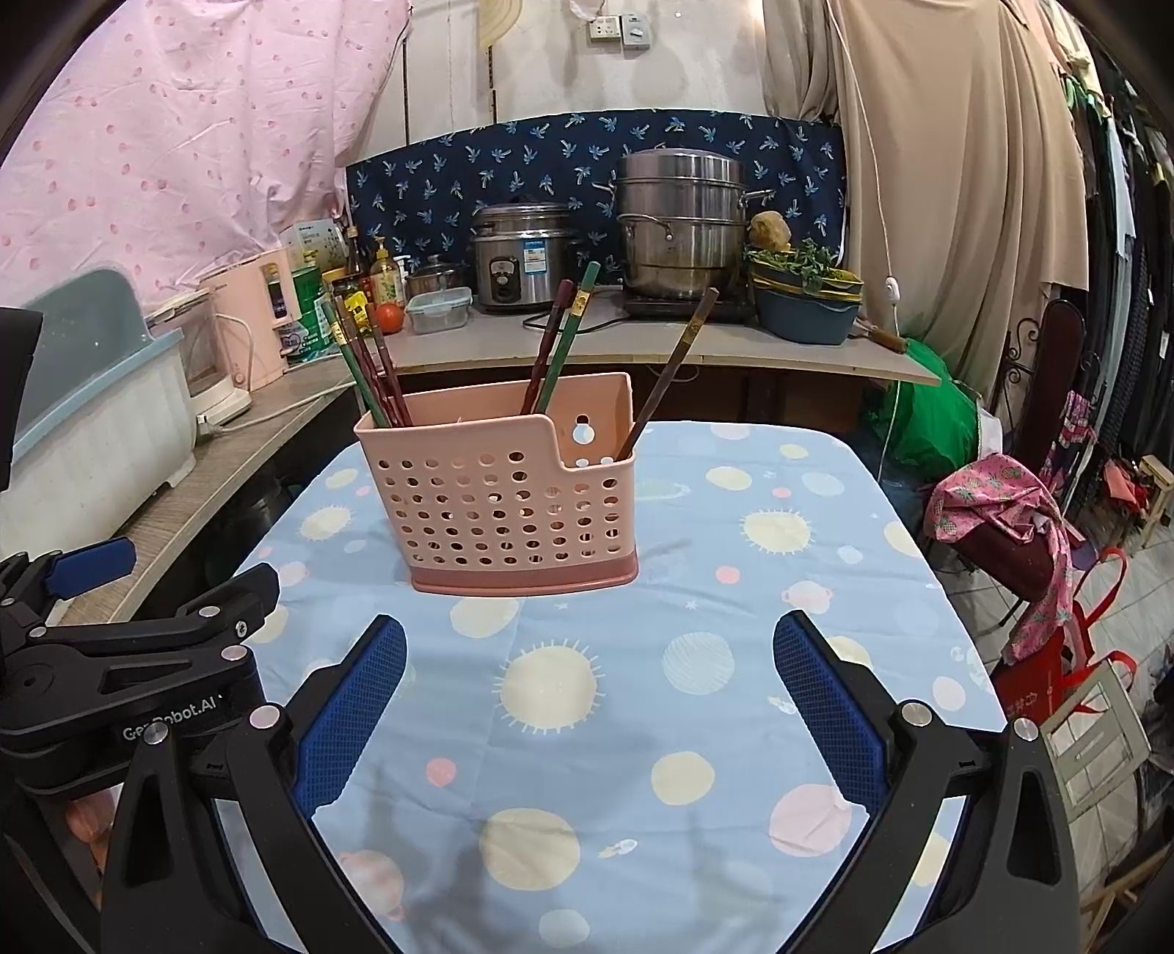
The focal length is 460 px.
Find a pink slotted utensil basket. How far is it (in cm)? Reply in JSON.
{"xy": [499, 501], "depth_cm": 29.6}
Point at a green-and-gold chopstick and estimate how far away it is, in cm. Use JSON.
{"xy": [706, 303], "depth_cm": 25.1}
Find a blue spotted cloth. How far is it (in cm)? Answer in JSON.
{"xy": [605, 770], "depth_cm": 22.3}
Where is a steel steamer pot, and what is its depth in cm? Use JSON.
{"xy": [682, 203], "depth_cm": 73.7}
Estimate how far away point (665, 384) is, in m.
0.276
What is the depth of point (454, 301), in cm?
87.9
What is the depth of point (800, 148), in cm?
85.6
